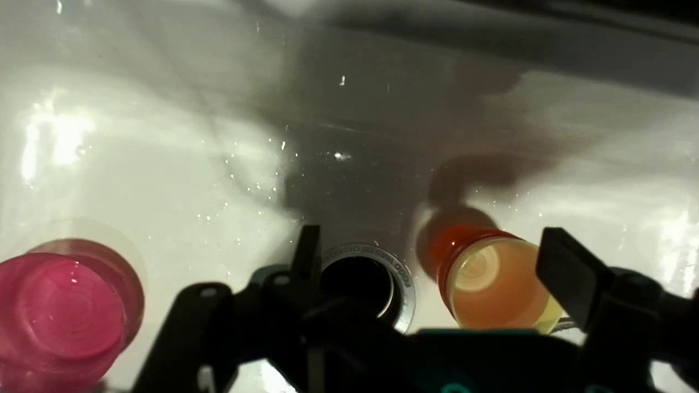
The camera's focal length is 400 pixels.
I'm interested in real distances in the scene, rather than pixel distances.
Prompt: Distance from the point at (649, 180) to the point at (680, 201)? Answer in a sentence.
Response: The vector from the point at (680, 201) to the point at (649, 180) has a length of 35 millimeters.

Prompt: Which is closest to the camera between the point at (207, 316) and the point at (223, 62)? Answer in a sentence.
Response: Of the point at (223, 62) and the point at (207, 316), the one nearer the lens is the point at (207, 316).

Prompt: what is distance of the point at (649, 180) to the camera
Answer in a sentence.
Response: The distance from the camera to the point at (649, 180) comes out to 378 millimeters.

Prompt: What's the range from the camera to the point at (680, 201)? Answer in a sentence.
Response: From the lens, the point at (680, 201) is about 378 millimeters away.

